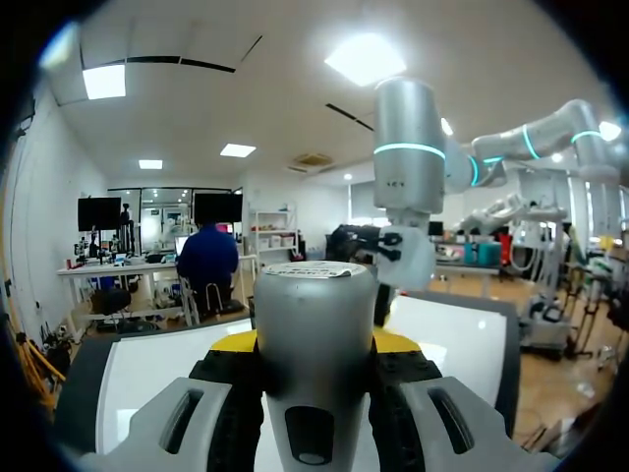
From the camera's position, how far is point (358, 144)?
3547mm

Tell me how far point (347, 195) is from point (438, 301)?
600.3 centimetres

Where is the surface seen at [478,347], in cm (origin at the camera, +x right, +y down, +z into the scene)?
(34.5, 22.7, 31.2)

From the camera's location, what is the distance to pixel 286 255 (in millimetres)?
5340

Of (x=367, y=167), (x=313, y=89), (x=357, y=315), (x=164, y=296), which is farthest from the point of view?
(x=367, y=167)

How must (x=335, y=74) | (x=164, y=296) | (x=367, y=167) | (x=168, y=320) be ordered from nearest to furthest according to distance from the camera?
1. (x=168, y=320)
2. (x=335, y=74)
3. (x=164, y=296)
4. (x=367, y=167)

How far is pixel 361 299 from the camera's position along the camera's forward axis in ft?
0.262

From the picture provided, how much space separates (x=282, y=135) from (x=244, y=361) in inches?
144.05

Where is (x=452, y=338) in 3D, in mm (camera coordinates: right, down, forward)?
(310, 222, 376)

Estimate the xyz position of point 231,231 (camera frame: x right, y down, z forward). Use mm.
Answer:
(-1117, -151, 2474)

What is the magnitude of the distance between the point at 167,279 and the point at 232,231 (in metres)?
1.613

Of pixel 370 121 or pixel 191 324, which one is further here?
pixel 370 121

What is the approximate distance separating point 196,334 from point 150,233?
5.706 metres

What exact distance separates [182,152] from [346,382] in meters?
4.556

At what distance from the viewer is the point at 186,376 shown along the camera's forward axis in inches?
10.12

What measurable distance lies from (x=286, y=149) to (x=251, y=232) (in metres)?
2.219

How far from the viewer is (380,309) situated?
0.320 meters

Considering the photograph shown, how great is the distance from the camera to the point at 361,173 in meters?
5.139

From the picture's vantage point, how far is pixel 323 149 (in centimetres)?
385.2

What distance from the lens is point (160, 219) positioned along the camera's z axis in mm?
4387

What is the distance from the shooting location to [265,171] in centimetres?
506.8

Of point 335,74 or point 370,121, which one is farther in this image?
point 370,121
